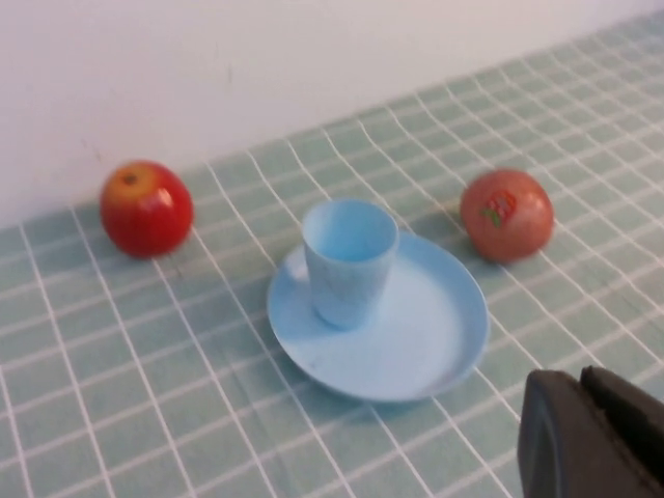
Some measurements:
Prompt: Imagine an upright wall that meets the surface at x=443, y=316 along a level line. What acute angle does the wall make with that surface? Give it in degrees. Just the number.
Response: 87

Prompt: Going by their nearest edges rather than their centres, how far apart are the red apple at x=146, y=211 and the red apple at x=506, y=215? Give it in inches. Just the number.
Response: 9.5

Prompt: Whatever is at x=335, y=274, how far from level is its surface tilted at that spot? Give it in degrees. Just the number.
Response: 86

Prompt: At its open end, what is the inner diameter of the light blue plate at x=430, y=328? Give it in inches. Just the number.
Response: 6.8

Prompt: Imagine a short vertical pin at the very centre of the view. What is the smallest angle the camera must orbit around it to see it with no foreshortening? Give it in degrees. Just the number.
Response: 45

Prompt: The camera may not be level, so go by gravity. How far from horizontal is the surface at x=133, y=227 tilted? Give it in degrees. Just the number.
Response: 78

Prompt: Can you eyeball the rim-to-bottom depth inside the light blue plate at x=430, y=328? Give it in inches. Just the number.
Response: 0.5

